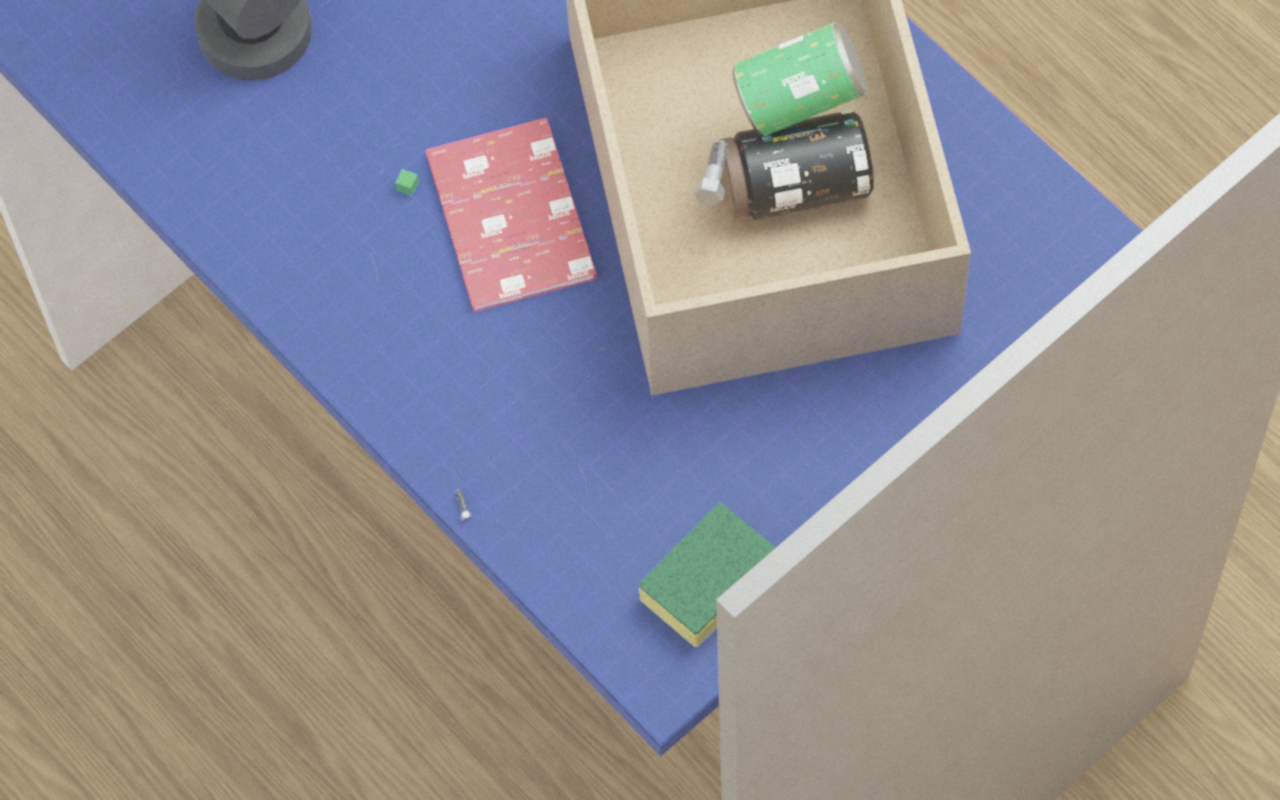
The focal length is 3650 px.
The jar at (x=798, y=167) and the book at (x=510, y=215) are 0.29m apart.
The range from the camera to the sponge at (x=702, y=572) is 3.33m.
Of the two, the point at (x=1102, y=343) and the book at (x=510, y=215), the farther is the book at (x=510, y=215).
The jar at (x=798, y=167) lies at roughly 3.45m from the camera.
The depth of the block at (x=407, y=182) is 3.53m.
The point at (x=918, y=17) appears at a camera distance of 4.64m.
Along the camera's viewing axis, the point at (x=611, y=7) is 3.56m out.
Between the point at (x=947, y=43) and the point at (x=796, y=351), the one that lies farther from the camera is the point at (x=947, y=43).
